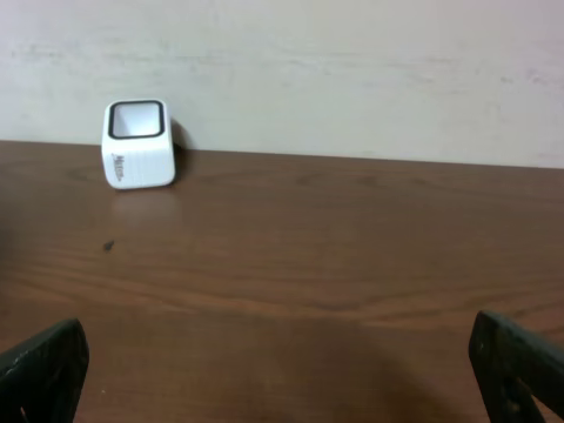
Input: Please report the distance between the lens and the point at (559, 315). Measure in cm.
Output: 33.2 centimetres
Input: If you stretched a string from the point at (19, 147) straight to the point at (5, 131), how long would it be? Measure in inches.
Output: 1.8 inches
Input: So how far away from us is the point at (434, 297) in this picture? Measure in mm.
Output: 344 millimetres
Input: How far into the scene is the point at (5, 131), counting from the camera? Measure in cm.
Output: 60.7 centimetres
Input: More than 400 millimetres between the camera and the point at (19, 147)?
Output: yes
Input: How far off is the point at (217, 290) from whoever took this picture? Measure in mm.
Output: 340 millimetres
